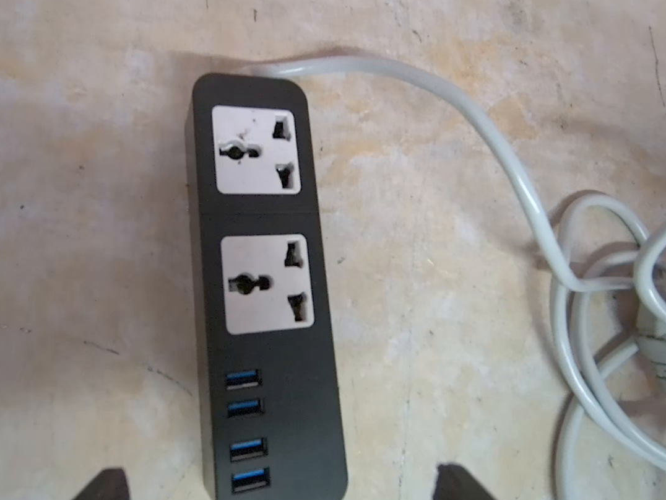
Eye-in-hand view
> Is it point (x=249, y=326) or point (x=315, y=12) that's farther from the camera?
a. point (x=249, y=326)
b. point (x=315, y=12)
b. point (x=315, y=12)
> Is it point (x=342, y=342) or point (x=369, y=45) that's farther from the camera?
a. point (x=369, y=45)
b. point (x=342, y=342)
a. point (x=369, y=45)
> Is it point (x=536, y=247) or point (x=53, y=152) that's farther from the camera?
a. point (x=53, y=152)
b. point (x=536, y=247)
b. point (x=536, y=247)
